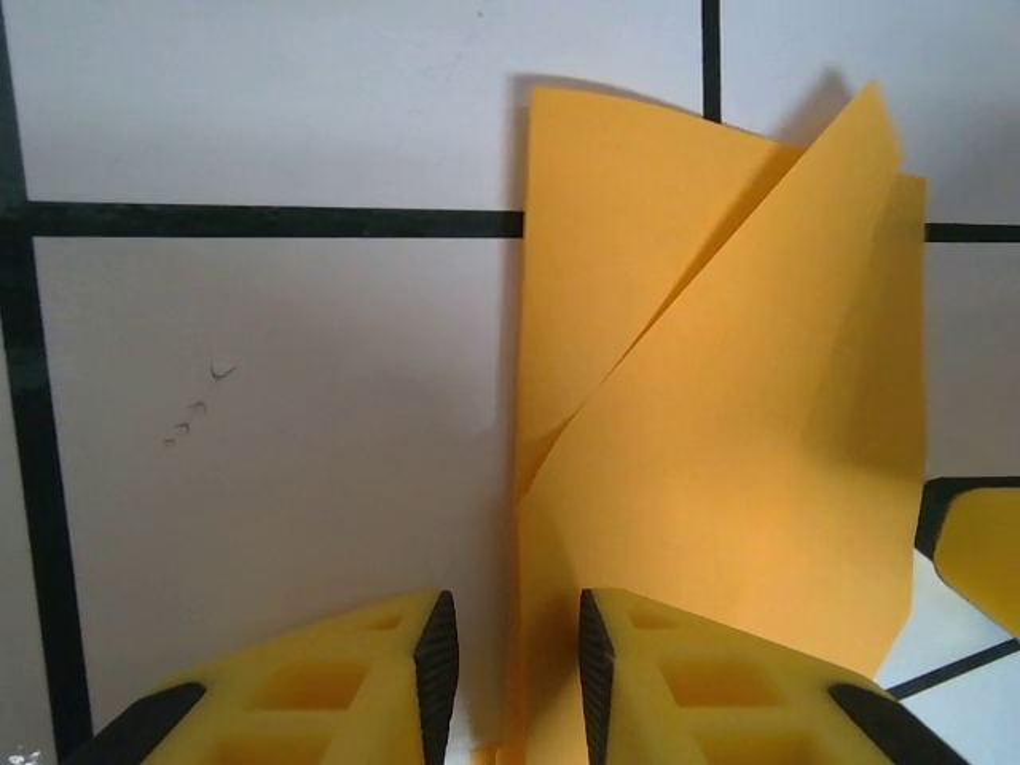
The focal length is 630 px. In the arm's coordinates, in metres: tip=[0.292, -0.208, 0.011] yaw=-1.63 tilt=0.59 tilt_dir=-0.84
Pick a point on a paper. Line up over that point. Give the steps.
Paper: pixel (733, 480)
Going straight down, the gripper lands at: (505, 606)
Offset right in the image ≈ 0.044 m
Offset up in the image ≈ 0.017 m
Image right, in the arm's axes = (cos(yaw), sin(yaw)) = (cos(-1.63), sin(-1.63)) = (-0.059, -0.998)
Image up, in the arm's axes = (-sin(yaw), cos(yaw)) = (0.998, -0.059)
Move = offset right × image right + offset up × image up = 0.044 × (-0.059, -0.998) + 0.017 × (0.998, -0.059) = (0.014, -0.045) m
Target = tip + move = (0.292, -0.208) + (0.014, -0.045) = (0.306, -0.253) m
Distance to move = √(0.014² + (-0.045)²) = 0.047 m
Lined up before the move (within 0.02 m)? 0.047 ≥ 0.02, so no
